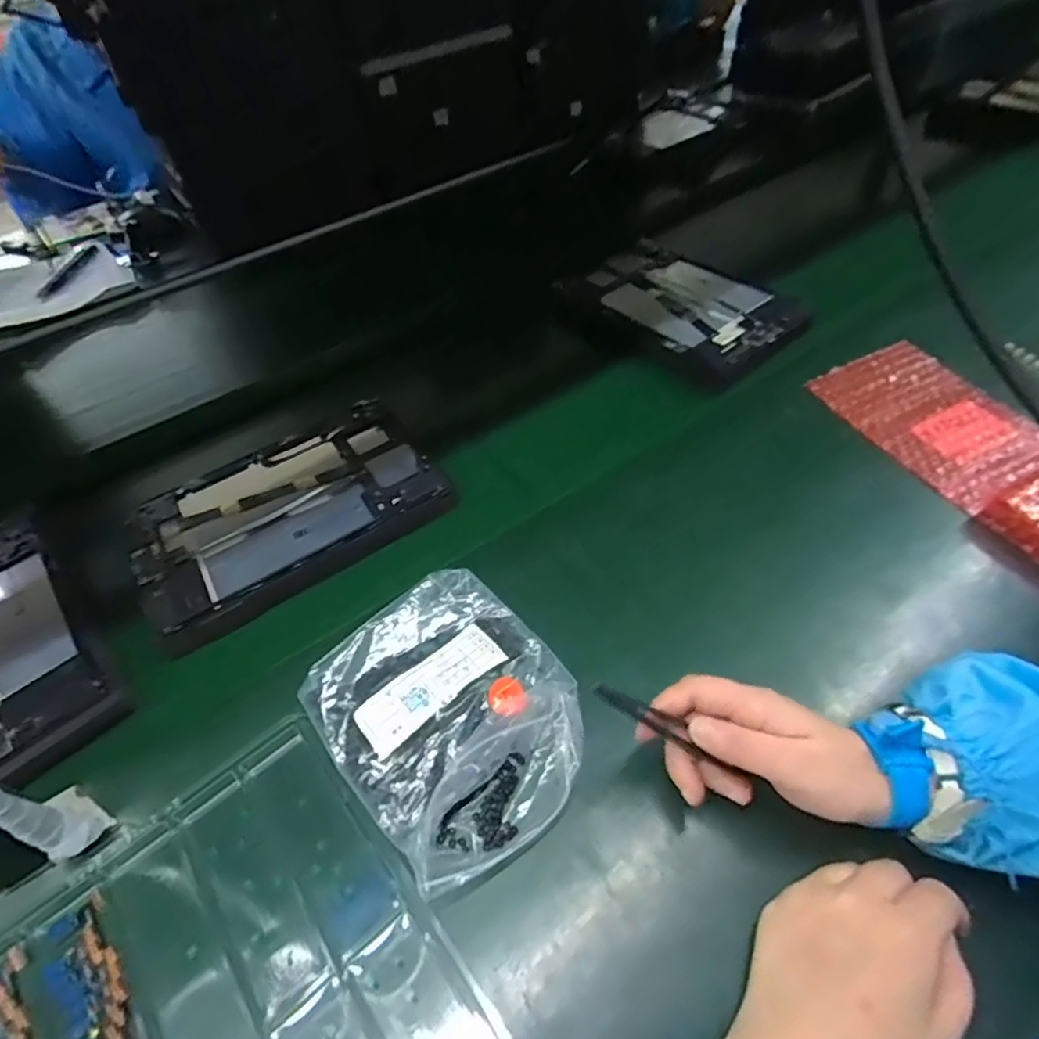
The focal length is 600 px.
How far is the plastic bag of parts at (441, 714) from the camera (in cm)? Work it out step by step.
Edges: (371, 616), (534, 842)
Physical size ~ 17.1 cm
Size in the image = sqrt((534 - 371)**2 + (842 - 616)**2) = 279 px
Depth = focal length * physical size / size in the image = 600 * 17.1 / 279 = 36.8 cm
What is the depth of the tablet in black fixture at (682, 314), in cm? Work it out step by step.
Edges: (564, 279), (768, 359)
Physical size ~ 22.6 cm
Size in the image = sqrt((768 - 564)**2 + (359 - 279)**2) = 219 px
Depth = focal length * physical size / size in the image = 600 * 22.6 / 219 = 61.9 cm
